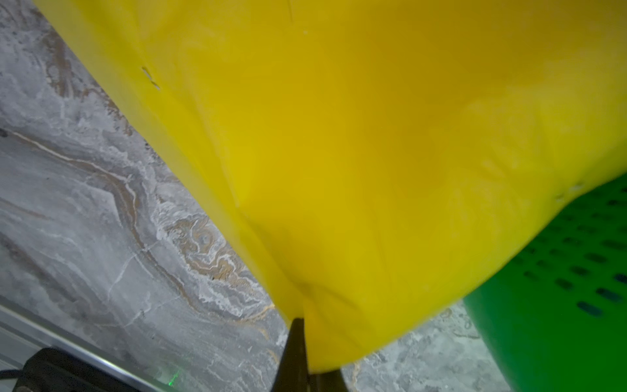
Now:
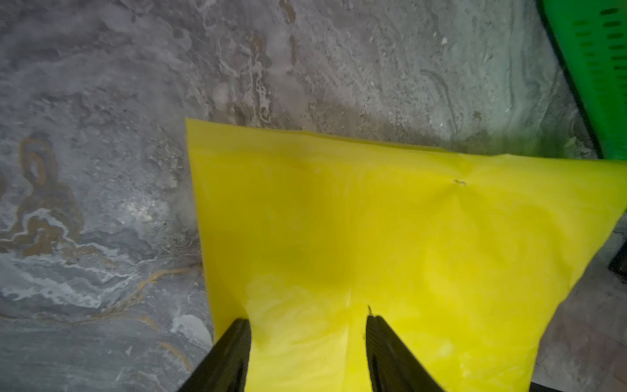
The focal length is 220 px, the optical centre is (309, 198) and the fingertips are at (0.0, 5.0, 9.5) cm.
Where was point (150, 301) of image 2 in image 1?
[268, 320]
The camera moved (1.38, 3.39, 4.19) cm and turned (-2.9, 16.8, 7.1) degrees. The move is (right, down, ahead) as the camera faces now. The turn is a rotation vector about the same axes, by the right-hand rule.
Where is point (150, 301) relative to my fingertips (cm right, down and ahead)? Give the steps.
In image 1: (268, 320)
Lens distortion: small
Corrected for the turn = (268, 320) rotated by (2.9, -16.8, -7.1) degrees = (214, 325)
Disparity in x = 214 - 150 = 64 px
Pixels from centre = 214 - 309 = -95 px
Depth = (focal length × move right - pixels from centre × move ahead) / disparity = (220 × 1.38 - (-95) × 4.19) / 64 = (303.6 - (-398.05)) / 64 = 701.65 / 64 = 11.0 cm
Right of the camera ≈ -8.0 cm
Down from the camera ≈ 4.8 cm
Offset = (right, down, depth) - fingertips = (-8.0, 4.8, 11.0) - (0.0, 5.0, 9.5) = (-8.0, -0.2, 1.5) cm
Would the fingertips close on that exact spot? no
